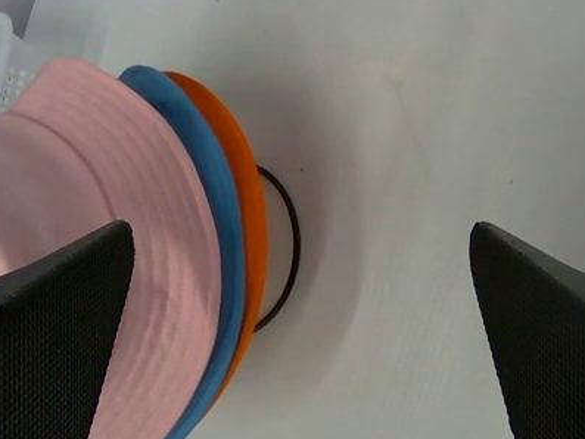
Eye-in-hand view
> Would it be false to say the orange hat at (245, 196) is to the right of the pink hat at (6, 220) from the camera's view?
no
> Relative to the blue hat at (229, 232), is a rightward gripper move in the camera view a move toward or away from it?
away from
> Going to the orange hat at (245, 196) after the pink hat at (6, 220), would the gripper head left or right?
right
